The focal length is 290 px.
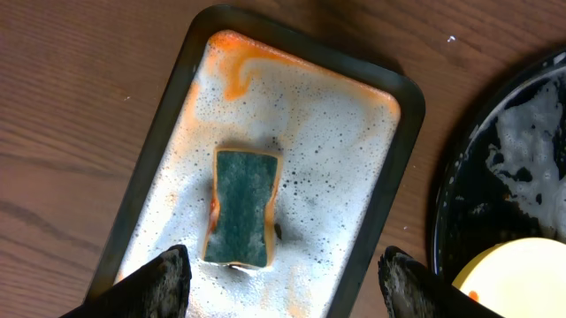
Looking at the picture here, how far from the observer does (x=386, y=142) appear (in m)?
0.253

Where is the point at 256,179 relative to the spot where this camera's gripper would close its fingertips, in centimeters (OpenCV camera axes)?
(-2.1, -1.8, 12.6)

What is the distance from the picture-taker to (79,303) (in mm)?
244

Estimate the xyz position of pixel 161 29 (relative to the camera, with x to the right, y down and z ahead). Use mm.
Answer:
(-108, -113, 248)

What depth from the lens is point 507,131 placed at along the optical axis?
0.837 ft

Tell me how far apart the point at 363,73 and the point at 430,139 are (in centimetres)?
8.5

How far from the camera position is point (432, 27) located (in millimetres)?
259

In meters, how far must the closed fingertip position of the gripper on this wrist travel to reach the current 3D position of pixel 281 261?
0.159

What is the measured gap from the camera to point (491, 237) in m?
0.255

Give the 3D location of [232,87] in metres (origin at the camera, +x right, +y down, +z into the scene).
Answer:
(-0.044, -0.061, 0.242)

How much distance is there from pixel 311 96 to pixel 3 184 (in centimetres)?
27.2

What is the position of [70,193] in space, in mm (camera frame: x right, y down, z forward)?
(-184, 29, 244)

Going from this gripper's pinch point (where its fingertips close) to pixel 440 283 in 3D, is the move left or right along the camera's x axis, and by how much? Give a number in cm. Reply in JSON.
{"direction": "right", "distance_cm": 3.9}

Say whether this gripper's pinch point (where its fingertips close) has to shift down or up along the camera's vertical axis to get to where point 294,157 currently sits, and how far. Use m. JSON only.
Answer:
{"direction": "up", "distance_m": 0.035}

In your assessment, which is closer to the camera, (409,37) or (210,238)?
(210,238)

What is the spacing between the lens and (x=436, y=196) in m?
0.261

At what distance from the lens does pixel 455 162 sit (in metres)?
0.248

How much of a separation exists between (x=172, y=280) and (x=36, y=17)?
0.935 feet

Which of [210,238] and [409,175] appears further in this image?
[409,175]

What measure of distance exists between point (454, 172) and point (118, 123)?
0.964 feet

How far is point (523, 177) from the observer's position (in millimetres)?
257

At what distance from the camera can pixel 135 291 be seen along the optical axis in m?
0.066

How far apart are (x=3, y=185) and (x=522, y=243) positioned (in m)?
0.441

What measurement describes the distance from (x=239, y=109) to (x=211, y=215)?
90 millimetres
